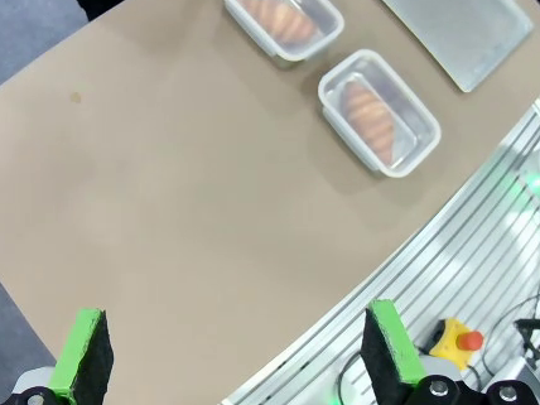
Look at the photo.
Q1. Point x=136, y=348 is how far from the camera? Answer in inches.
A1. About 24.0in.

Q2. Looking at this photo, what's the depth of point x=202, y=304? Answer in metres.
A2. About 0.636m.

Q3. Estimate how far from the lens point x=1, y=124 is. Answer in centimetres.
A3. About 62.2cm.

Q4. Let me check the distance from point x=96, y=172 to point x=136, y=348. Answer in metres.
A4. About 0.263m.

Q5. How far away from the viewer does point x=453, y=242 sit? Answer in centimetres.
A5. About 87.8cm.

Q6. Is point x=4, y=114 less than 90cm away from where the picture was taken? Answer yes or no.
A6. Yes.

